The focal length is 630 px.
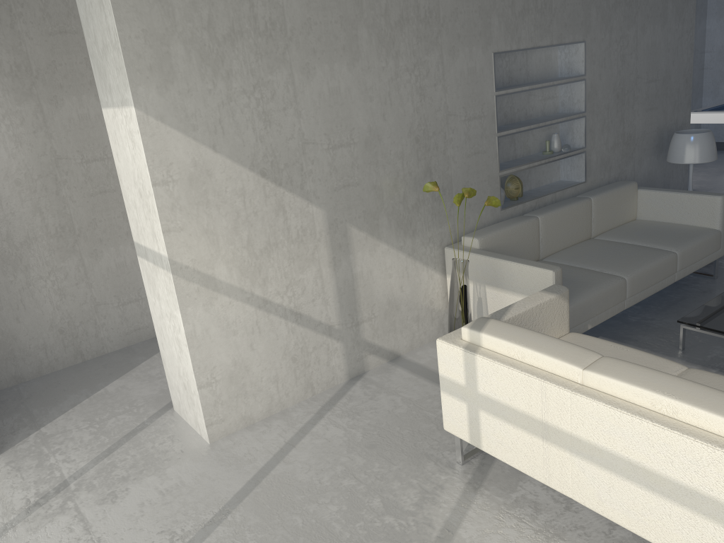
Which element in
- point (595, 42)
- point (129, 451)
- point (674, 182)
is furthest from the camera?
point (674, 182)

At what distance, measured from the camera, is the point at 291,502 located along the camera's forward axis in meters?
2.63

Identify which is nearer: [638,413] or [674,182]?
[638,413]

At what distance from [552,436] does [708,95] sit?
8.12 metres

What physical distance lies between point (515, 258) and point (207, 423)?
184 centimetres

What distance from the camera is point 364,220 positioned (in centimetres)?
345

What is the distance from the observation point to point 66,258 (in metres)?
4.10

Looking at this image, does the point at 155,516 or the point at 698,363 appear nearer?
the point at 155,516

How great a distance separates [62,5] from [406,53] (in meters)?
2.15

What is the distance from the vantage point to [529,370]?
7.39 feet

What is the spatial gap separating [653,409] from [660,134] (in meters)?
3.86

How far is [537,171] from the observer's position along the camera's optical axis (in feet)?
15.1

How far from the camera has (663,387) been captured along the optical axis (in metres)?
1.93

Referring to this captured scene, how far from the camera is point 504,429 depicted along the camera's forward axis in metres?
2.41

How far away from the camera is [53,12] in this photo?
3802 millimetres

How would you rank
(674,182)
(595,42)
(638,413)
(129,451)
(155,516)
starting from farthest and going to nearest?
(674,182) → (595,42) → (129,451) → (155,516) → (638,413)

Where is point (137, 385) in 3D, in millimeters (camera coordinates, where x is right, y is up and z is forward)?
(-1377, -700, 3846)

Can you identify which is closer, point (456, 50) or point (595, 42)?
point (456, 50)

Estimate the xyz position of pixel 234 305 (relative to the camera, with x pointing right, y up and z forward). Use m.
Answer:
(-0.63, -0.17, 3.07)

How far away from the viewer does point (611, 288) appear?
3527 mm

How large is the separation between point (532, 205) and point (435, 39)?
54.4 inches

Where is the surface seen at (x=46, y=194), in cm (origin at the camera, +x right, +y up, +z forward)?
(-200, 49, 396)

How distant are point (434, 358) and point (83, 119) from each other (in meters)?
2.68
